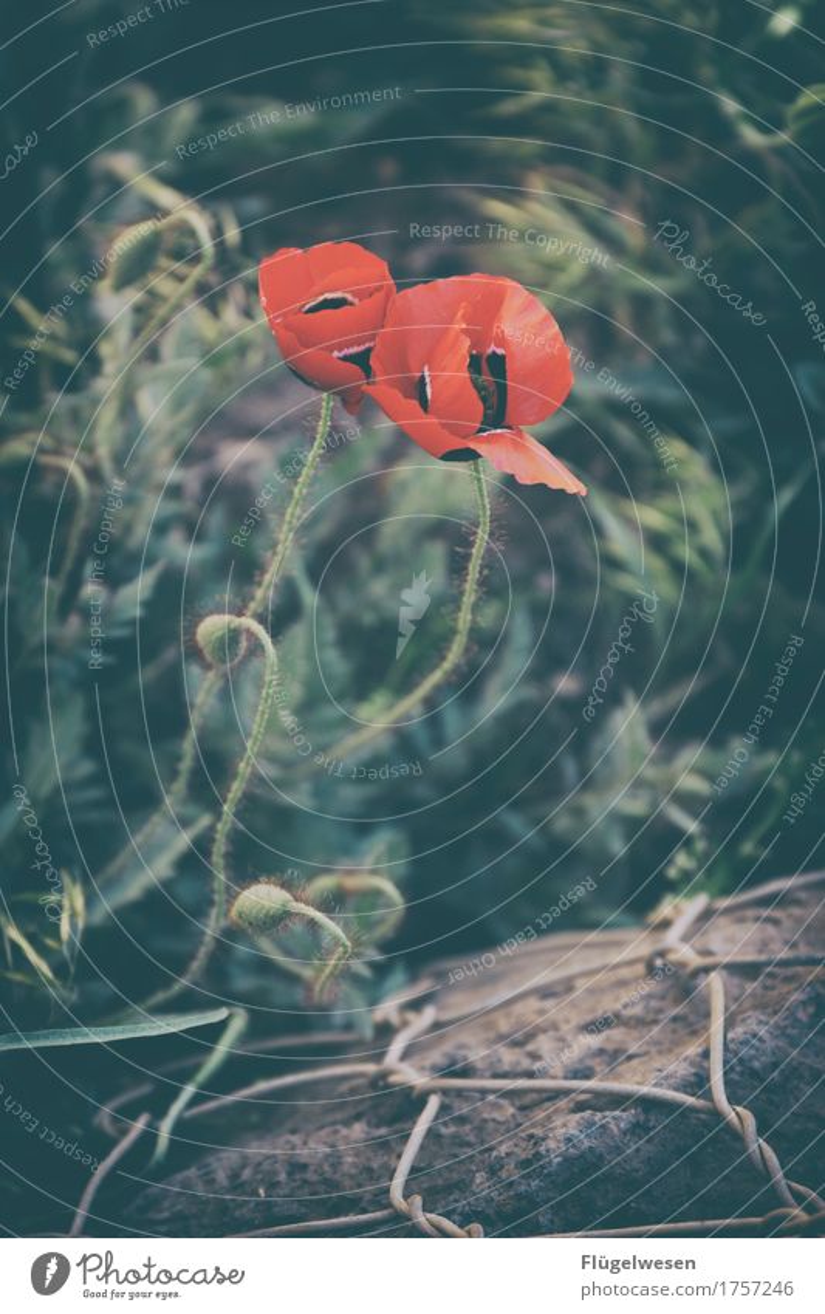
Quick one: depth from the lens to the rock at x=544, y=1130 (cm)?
60.0

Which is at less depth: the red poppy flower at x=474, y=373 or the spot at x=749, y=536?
red poppy flower at x=474, y=373

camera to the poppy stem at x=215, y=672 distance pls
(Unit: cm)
62.0

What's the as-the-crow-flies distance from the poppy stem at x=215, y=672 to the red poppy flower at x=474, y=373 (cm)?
12.6

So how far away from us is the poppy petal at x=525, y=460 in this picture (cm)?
58.7

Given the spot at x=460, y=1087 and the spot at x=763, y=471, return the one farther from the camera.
spot at x=763, y=471

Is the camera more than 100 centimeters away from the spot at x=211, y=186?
no

